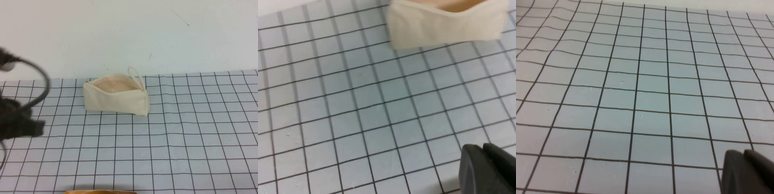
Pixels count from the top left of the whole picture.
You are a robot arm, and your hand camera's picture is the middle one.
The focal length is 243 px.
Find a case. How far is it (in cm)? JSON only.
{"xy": [443, 20], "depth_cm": 38.9}
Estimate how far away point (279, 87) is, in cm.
45.5
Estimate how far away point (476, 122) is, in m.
0.412
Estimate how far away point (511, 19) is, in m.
0.491
